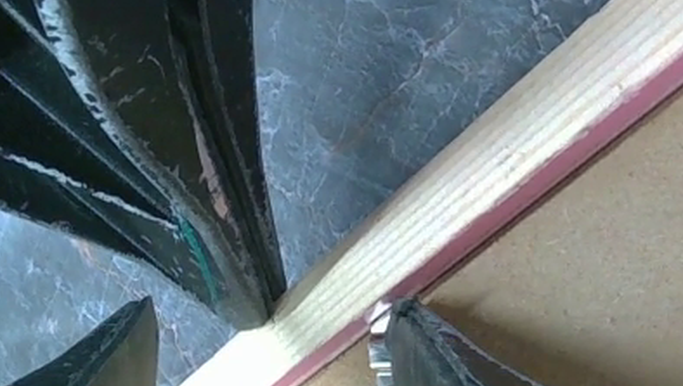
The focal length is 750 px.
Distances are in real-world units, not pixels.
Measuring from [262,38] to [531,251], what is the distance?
100 mm

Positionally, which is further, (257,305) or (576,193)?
(257,305)

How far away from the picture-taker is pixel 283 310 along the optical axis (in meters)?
0.163

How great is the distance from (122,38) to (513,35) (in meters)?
0.088

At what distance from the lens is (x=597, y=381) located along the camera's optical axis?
0.427 ft

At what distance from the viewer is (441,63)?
16.8 cm

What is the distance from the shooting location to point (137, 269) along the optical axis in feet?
0.755

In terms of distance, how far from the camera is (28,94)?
0.130 m

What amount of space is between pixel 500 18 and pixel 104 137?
84 millimetres

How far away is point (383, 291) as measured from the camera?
0.148 m

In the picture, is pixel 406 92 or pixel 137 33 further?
pixel 406 92

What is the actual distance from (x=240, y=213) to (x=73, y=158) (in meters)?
0.032

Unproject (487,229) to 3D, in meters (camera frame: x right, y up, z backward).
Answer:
(0.027, -0.007, -0.141)

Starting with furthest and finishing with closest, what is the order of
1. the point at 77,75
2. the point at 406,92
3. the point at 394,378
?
the point at 406,92
the point at 394,378
the point at 77,75

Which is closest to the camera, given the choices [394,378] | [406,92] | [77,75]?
[77,75]

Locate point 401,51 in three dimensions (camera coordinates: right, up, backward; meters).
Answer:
(0.013, 0.032, -0.175)

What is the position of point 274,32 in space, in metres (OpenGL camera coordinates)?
(-0.018, 0.043, -0.201)

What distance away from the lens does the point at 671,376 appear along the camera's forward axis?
0.123 metres

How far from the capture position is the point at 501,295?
0.142 meters

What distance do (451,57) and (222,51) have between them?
0.204ft

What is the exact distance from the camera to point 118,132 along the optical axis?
107 millimetres

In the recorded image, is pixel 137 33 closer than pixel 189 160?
Yes
